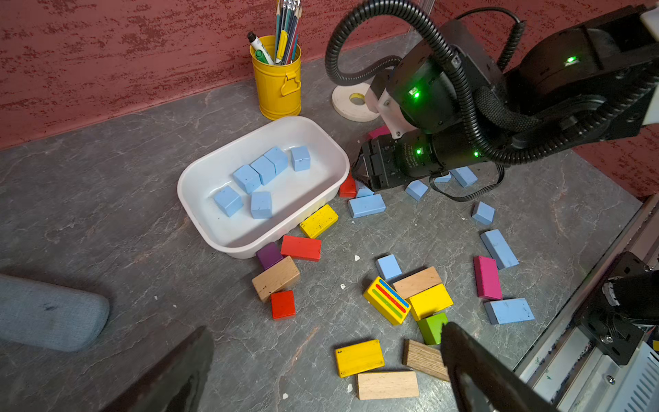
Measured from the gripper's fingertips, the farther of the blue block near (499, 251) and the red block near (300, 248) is the blue block.
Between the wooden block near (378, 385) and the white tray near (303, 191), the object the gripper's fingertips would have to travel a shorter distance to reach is the wooden block.
